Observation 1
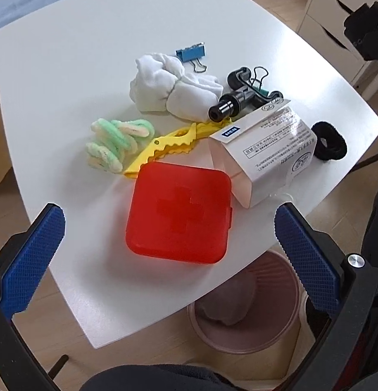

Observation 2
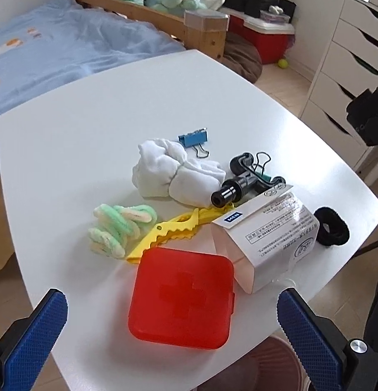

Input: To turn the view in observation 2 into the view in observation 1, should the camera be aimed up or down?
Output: Down
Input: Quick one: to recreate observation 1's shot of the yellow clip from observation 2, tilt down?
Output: Yes
